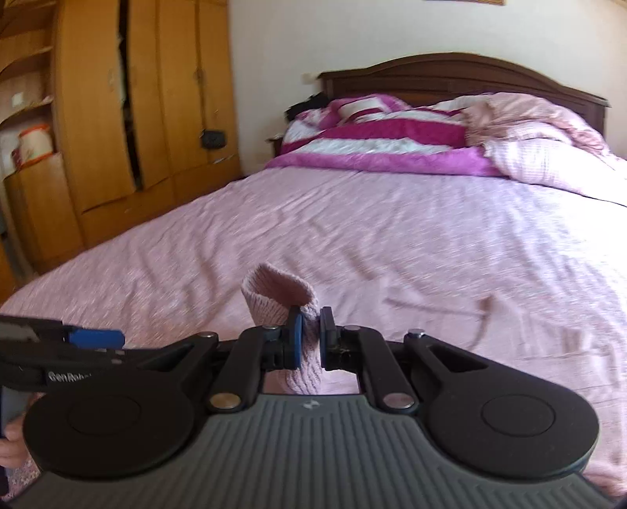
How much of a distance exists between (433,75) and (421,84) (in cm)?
11.0

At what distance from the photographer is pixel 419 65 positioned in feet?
5.17

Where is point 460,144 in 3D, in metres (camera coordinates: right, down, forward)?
(0.719, -0.494, 1.251)

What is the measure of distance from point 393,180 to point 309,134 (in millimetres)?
1083

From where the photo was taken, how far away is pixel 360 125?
5.141 ft

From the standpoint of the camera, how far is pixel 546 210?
0.63 metres

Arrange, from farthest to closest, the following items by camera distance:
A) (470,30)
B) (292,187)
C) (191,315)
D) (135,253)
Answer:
1. (470,30)
2. (292,187)
3. (135,253)
4. (191,315)

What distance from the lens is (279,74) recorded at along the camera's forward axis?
6.993 feet

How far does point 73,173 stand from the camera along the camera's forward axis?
131.6 centimetres

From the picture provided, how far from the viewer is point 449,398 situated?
0.178ft

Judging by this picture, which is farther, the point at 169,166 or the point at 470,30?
the point at 169,166

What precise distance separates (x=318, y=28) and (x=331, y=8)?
19.6 centimetres

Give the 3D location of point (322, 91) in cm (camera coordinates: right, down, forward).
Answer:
(6.2, -117.6, 202.5)

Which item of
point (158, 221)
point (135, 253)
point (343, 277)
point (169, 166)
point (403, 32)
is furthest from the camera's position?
point (169, 166)

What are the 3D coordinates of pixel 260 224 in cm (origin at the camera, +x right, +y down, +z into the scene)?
(-12.1, -4.6, 65.7)

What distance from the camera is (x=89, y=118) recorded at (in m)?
1.28

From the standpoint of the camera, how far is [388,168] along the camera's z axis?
3.530 feet

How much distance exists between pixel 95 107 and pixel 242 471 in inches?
80.21

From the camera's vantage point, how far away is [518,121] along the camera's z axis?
923 millimetres

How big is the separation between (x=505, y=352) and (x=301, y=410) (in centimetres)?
27.8

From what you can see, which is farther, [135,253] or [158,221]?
[158,221]

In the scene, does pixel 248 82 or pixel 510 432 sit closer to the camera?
pixel 510 432

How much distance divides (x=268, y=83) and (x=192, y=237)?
83.06 inches
